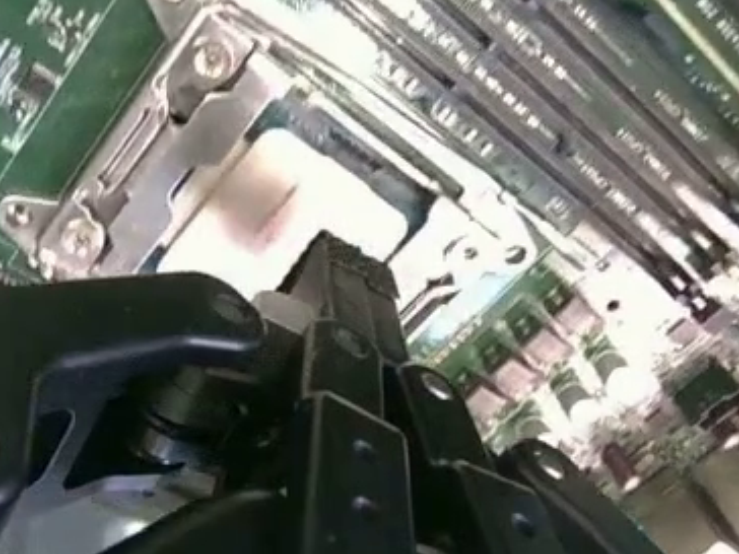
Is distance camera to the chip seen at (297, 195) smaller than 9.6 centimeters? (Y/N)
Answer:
N
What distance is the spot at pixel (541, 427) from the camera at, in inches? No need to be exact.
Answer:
9 inches
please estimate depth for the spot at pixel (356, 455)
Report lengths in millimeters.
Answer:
93 millimeters
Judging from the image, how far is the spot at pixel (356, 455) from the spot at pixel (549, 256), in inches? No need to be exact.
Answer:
4 inches
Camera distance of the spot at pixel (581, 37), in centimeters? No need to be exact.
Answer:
17 centimeters
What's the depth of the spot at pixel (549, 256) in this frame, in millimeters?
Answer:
194 millimeters
